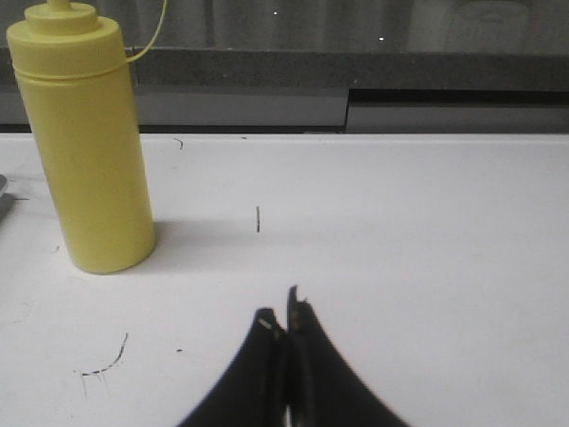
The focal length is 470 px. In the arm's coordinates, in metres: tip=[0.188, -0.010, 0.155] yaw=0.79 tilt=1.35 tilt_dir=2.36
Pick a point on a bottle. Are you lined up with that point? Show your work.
Bottle: at (87, 139)
Going straight down, the gripper lands: below the image
Error right in the image ≈ -0.115 m
Error up in the image ≈ 0.177 m
Image right, in the arm's axes = (cos(yaw), sin(yaw)) = (cos(0.79), sin(0.79)) = (0.704, 0.710)
Image up, in the arm's axes = (-sin(yaw), cos(yaw)) = (-0.710, 0.704)
Move = error right · image right + error up · image up = -0.115 · (0.704, 0.710) + 0.177 · (-0.710, 0.704) = (-0.207, 0.043) m
Goal = tip + move = (0.188, -0.010) + (-0.207, 0.043) = (-0.019, 0.033) m
Distance to move = √((-0.207)² + 0.043²) = 0.211 m
Lined up (within 0.02 m)? 0.211 ≥ 0.02, so no
